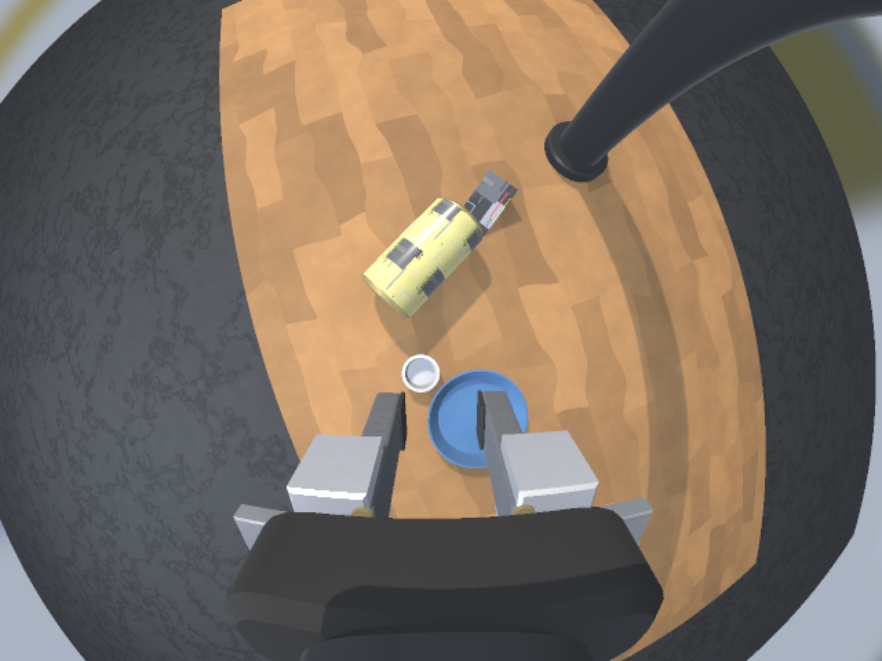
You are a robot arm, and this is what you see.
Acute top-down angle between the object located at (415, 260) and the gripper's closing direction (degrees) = 47
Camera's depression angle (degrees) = 86
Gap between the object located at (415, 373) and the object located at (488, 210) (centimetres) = 15
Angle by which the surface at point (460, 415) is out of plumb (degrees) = 90
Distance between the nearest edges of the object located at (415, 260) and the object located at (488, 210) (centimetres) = 1
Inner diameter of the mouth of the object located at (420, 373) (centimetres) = 3
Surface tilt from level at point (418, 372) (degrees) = 0
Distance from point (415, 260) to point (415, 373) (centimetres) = 13
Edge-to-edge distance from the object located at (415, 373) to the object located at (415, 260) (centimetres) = 4
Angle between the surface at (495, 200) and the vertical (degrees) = 63
